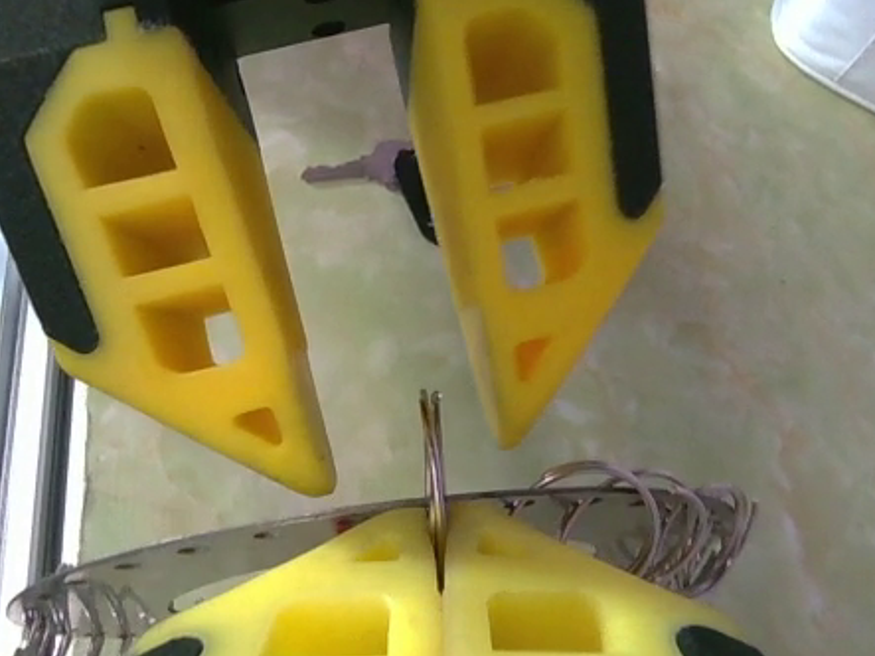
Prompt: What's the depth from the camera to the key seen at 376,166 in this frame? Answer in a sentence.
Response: The picture puts the key seen at 376,166 at a depth of 34.0cm.

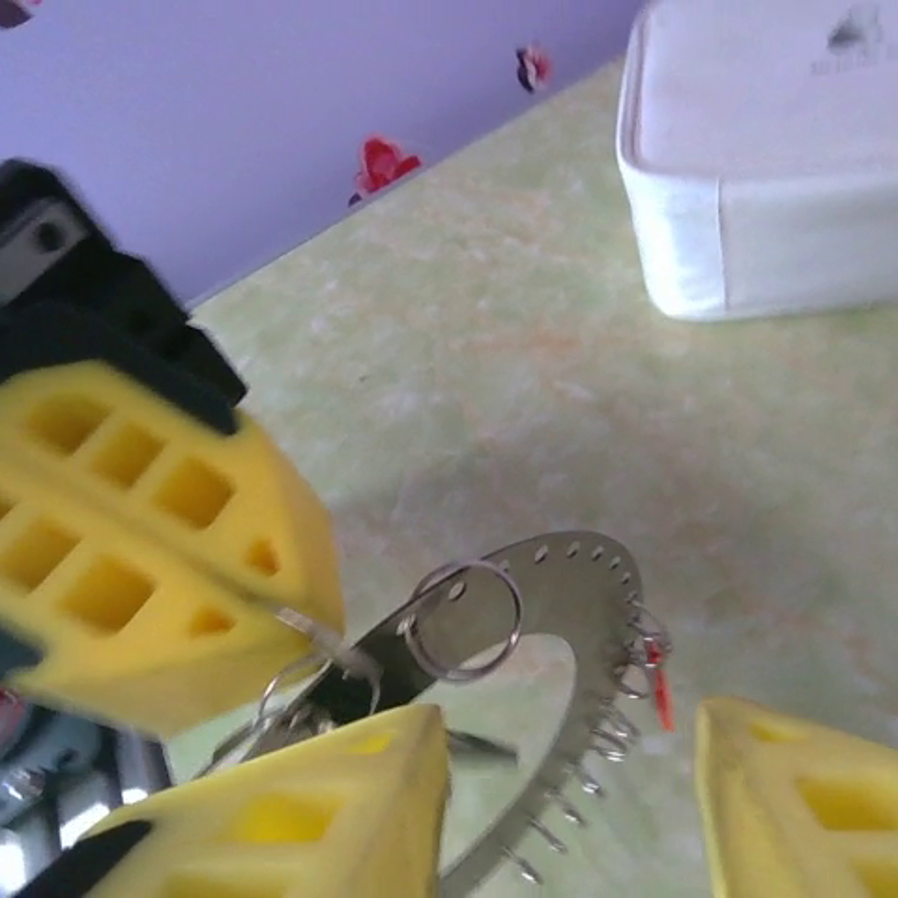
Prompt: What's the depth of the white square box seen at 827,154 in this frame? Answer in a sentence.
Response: The picture puts the white square box seen at 827,154 at a depth of 34.7cm.

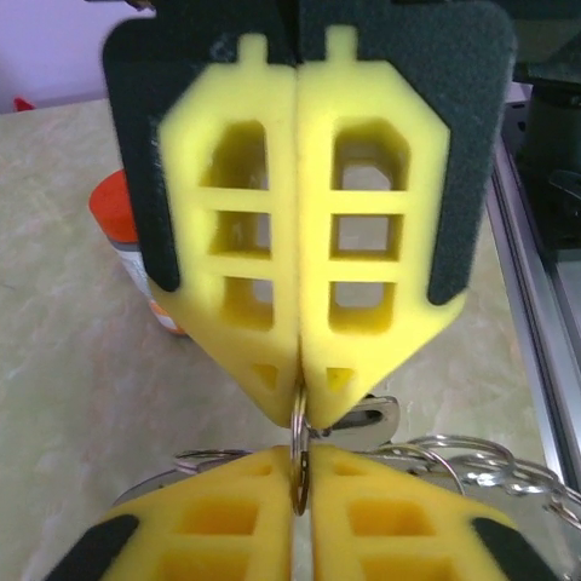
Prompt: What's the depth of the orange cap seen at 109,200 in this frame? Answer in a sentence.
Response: The picture puts the orange cap seen at 109,200 at a depth of 26.3cm.

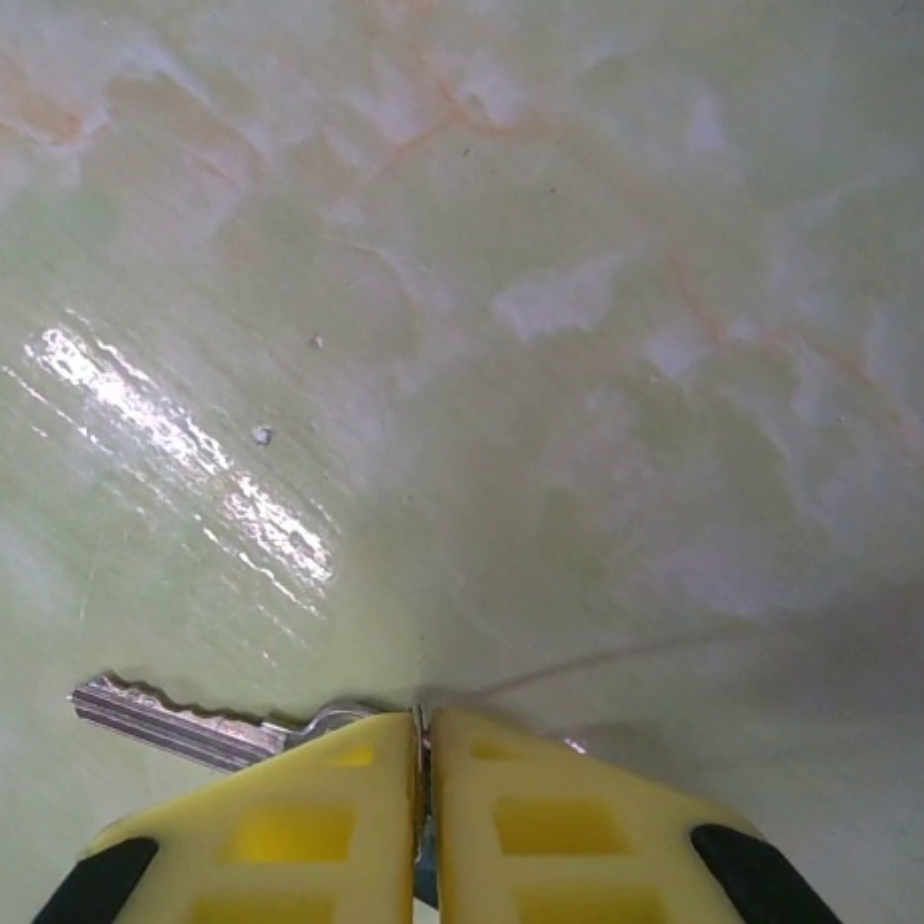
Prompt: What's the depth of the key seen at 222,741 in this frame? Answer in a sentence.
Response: The picture puts the key seen at 222,741 at a depth of 10.8cm.

